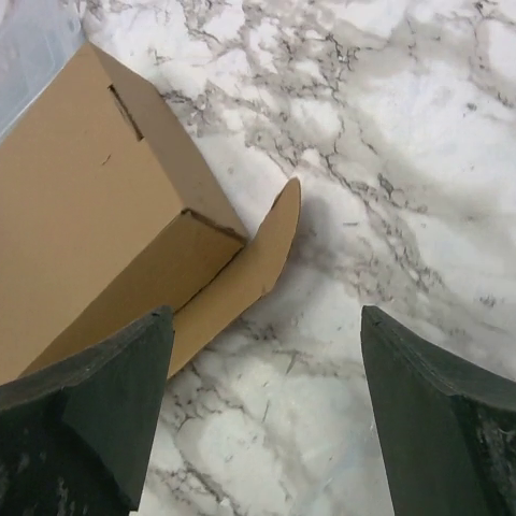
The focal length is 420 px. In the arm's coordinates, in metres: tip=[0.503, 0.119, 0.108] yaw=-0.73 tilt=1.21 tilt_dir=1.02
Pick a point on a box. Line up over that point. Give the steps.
Box: pixel (96, 220)
Where the gripper would land: (344, 340)
Error right in the image ≈ -0.121 m
Error up in the image ≈ 0.070 m
Image right, in the arm's axes = (cos(yaw), sin(yaw)) = (cos(-0.73), sin(-0.73)) = (0.745, -0.667)
Image up, in the arm's axes = (-sin(yaw), cos(yaw)) = (0.667, 0.745)
Move = error right × image right + error up × image up = -0.121 × (0.745, -0.667) + 0.070 × (0.667, 0.745) = (-0.043, 0.133) m
Target = tip + move = (0.503, 0.119) + (-0.043, 0.133) = (0.460, 0.252) m
Distance to move = √((-0.043)² + 0.133²) = 0.140 m
Lined up before the move (within 0.02 m)? 0.140 ≥ 0.02, so no
